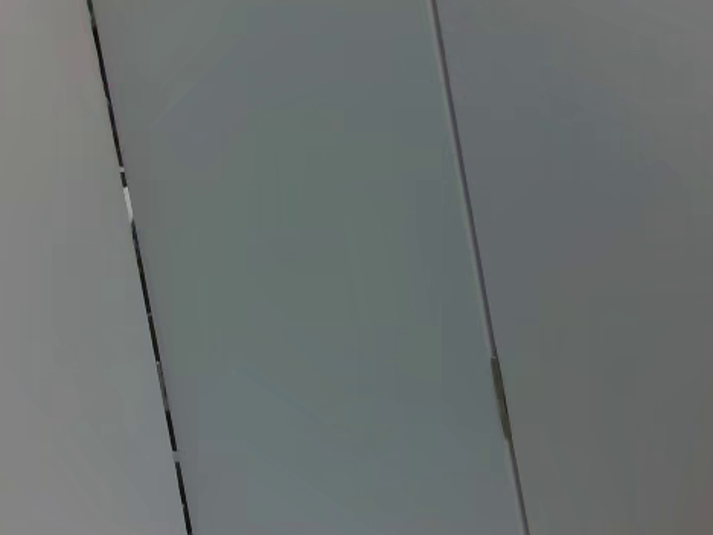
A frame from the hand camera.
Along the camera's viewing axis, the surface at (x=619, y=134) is 0.455 m out.
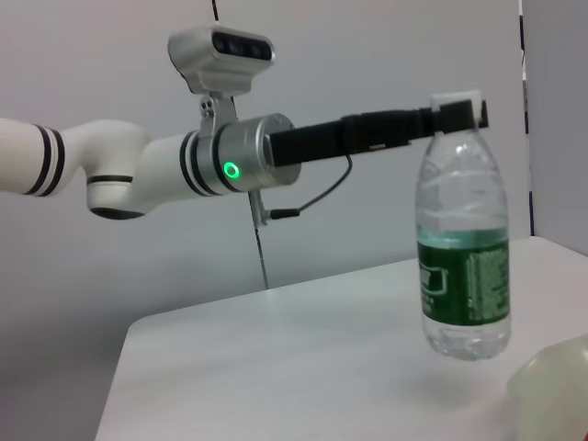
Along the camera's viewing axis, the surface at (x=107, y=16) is 0.688 m out.
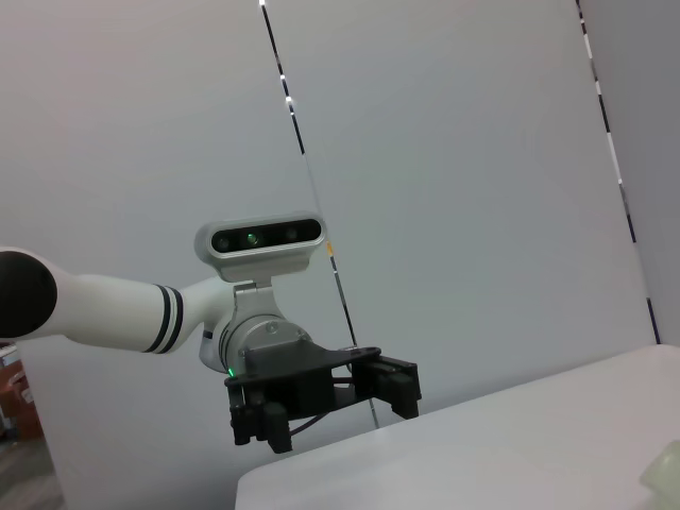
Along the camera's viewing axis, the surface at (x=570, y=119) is 0.877 m out.
